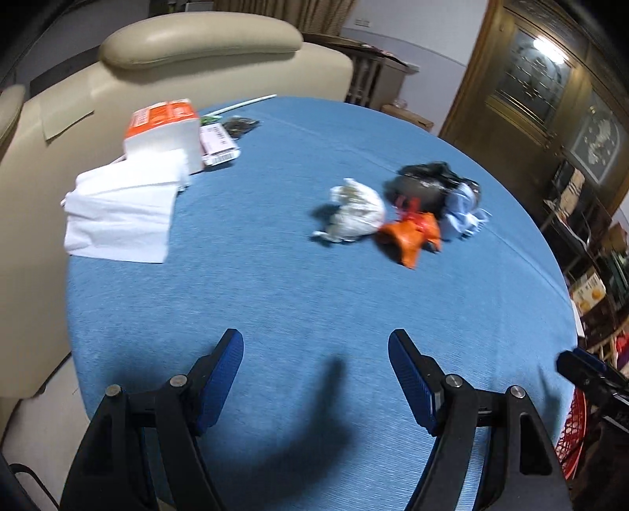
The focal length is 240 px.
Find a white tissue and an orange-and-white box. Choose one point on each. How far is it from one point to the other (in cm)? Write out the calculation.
White tissue: pixel (359, 217), depth ≈ 19.5 cm
Orange-and-white box: pixel (162, 126), depth ≈ 17.6 cm
Difference in the image plane ≈ 21.4 cm
Depth difference = 19.5 − 17.6 = 1.9 cm
Straight-line distance = √(difference in the image plane² + depth difference²) = √(21.4² + 1.9²) = 21.5 cm
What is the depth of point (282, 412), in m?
0.122
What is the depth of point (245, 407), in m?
0.120
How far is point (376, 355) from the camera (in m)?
0.155
